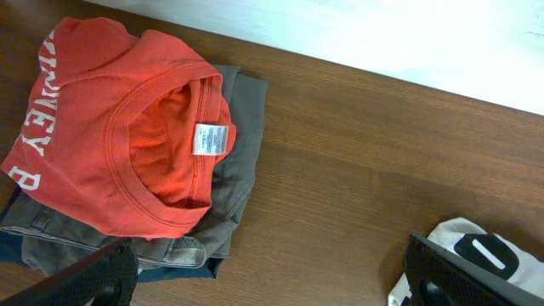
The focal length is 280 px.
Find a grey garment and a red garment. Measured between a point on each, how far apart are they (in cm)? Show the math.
Grey garment: at (61, 239), depth ≈ 29.3 cm
Red garment: at (100, 161), depth ≈ 28.1 cm
Difference across the image ≈ 9.8 cm
Depth difference = 29.3 - 28.1 = 1.2 cm
Straight-line distance = √(difference across the image² + depth difference²) = √(9.8² + 1.2²) = 9.9 cm
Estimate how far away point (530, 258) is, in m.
0.342
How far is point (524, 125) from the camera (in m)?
0.432
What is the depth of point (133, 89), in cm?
29.8
